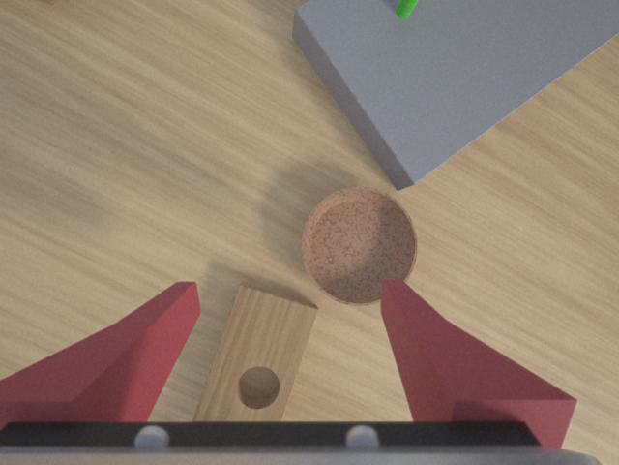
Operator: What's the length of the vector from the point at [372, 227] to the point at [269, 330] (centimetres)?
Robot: Roughly 6.9cm
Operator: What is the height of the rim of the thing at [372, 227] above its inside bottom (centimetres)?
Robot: Roughly 1.0cm
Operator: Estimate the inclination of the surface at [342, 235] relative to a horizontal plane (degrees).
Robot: Roughly 0 degrees
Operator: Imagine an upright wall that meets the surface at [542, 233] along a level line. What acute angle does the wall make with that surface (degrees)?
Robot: Roughly 90 degrees
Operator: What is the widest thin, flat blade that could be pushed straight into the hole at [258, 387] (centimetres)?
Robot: Roughly 1.9cm
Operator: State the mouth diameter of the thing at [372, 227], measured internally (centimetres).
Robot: Roughly 5.2cm
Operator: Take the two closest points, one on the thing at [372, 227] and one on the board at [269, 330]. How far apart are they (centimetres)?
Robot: Roughly 0.8cm
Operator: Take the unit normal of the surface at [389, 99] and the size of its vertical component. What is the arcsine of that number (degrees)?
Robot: Roughly 90 degrees
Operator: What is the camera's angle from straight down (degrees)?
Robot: Roughly 7 degrees
